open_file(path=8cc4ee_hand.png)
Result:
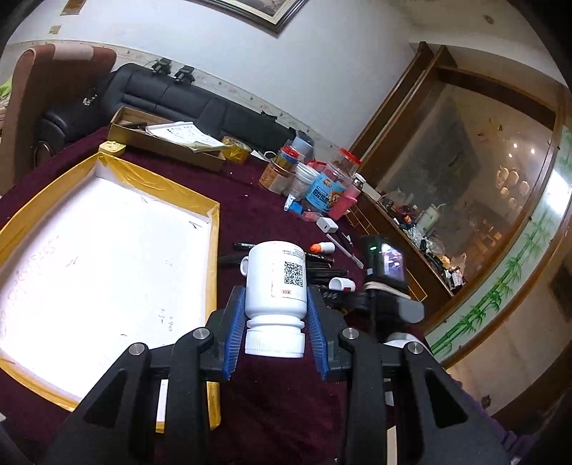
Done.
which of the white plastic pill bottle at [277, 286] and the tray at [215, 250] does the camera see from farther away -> the tray
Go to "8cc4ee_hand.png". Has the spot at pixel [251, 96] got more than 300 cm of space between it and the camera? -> no
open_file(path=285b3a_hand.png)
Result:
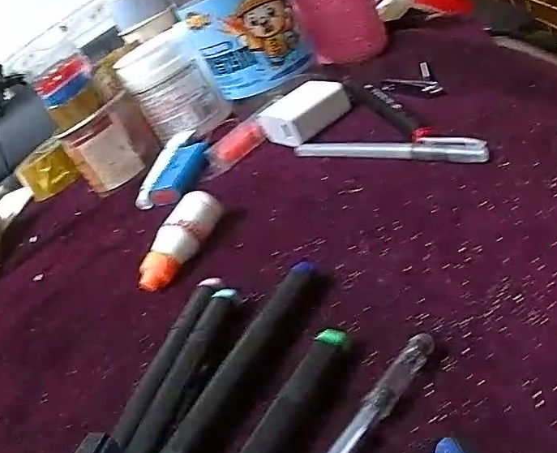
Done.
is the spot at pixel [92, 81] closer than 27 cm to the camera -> no
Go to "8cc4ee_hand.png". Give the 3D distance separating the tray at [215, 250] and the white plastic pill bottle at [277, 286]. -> 16.7 cm
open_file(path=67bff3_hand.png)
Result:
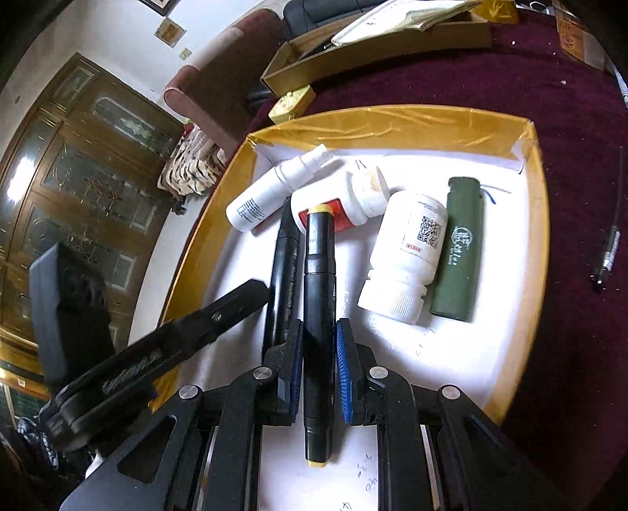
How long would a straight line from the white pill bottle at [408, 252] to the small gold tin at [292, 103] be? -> 24.4 cm
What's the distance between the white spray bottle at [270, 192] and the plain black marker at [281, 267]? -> 6.2 cm
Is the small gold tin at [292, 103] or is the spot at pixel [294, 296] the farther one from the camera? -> the small gold tin at [292, 103]
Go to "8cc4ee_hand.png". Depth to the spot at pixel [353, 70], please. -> 145.3 cm
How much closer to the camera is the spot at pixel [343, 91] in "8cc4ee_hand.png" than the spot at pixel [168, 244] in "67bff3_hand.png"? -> 61.1 cm
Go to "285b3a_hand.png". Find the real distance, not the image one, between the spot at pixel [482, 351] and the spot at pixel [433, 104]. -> 22.3 cm
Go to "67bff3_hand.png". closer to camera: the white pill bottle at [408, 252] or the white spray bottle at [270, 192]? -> the white pill bottle
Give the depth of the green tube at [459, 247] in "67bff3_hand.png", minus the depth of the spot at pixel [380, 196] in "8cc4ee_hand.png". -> -143.0 cm
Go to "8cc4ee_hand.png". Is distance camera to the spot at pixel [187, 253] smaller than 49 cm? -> yes
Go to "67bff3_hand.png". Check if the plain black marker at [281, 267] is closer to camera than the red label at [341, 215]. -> no
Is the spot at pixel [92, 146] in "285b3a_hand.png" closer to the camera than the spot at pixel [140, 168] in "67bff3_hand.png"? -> yes
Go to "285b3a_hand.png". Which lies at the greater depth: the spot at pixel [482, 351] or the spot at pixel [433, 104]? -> the spot at pixel [433, 104]
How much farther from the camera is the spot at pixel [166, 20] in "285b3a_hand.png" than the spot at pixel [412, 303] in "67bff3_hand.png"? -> 44.9 cm
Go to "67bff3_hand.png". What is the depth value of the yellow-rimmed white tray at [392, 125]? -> 13.4 cm
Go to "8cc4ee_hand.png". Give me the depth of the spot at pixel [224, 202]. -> 44.7 cm
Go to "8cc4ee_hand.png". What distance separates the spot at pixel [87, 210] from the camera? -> 21.1 cm
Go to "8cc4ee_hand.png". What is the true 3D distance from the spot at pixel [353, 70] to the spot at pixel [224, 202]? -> 188.3 cm
